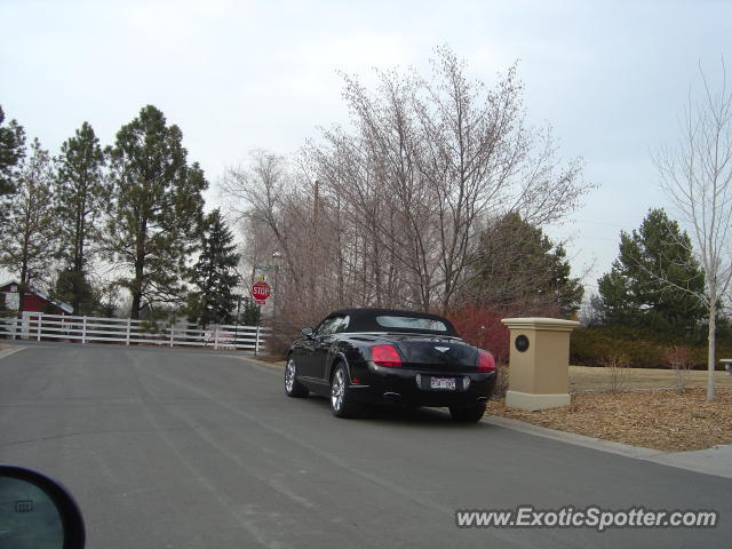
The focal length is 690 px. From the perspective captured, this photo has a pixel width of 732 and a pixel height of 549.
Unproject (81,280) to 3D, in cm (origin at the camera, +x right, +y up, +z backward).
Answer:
(-1678, -37, -4094)

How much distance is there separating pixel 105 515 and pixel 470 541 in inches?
91.0

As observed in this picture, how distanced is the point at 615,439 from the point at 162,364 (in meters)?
12.6

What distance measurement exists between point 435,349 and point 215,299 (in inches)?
1765

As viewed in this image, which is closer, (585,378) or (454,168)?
(454,168)

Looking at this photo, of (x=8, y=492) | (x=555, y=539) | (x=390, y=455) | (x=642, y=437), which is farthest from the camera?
(x=642, y=437)

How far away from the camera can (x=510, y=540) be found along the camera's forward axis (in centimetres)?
423

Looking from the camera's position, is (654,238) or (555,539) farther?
(654,238)

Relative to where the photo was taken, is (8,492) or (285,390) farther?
(285,390)

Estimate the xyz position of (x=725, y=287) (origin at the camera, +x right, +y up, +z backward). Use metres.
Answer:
(5.81, -0.21, -11.20)

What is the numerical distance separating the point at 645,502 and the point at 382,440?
3010 mm

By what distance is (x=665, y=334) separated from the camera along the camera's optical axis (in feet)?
106

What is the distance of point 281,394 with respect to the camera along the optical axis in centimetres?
1209

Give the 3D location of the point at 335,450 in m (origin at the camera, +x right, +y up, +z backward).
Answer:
(-0.30, -1.72, -6.78)

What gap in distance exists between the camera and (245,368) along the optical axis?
18.1 m

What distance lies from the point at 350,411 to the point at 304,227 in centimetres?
1045

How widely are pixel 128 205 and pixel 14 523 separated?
38.6 m

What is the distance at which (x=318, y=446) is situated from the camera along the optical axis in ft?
22.7

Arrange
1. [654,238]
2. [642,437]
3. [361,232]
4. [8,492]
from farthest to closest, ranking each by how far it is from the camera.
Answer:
[654,238], [361,232], [642,437], [8,492]

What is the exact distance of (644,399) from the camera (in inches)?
432

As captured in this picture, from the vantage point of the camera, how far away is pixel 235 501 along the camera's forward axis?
4.81 metres

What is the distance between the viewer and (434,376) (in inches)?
335

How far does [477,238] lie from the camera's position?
14062 millimetres
